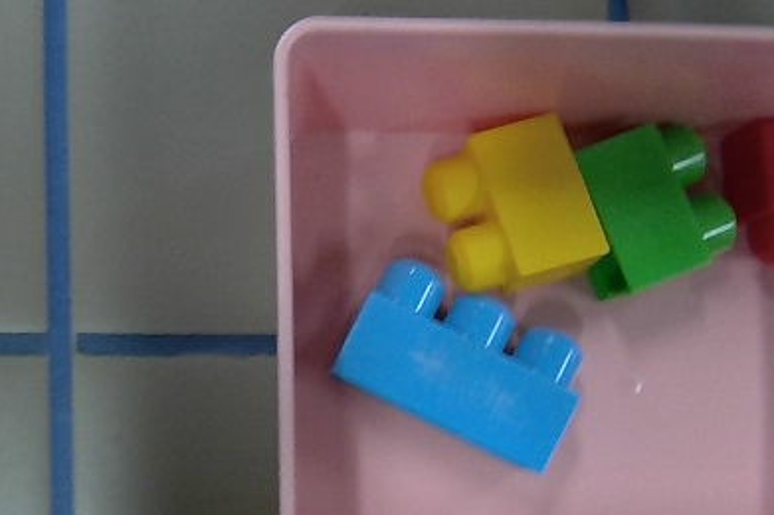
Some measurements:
the blue block @ x=450, y=373 tip-to-tip length: 9.3 cm
the blue block @ x=450, y=373 depth value: 36.1 cm
the blue block @ x=450, y=373 span across: 5.7 cm
lens-to-green block @ x=666, y=234 distance: 36.0 cm
